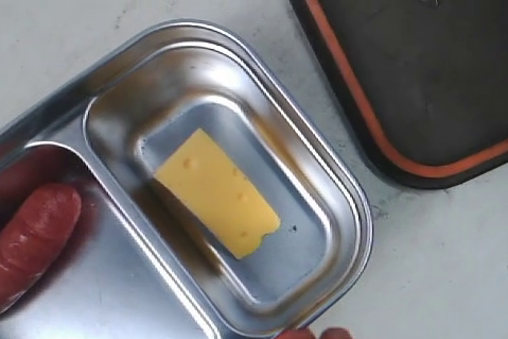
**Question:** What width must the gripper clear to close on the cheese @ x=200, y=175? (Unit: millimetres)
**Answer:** 32 millimetres.

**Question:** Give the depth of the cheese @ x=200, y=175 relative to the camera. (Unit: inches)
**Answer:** 9.9 inches.

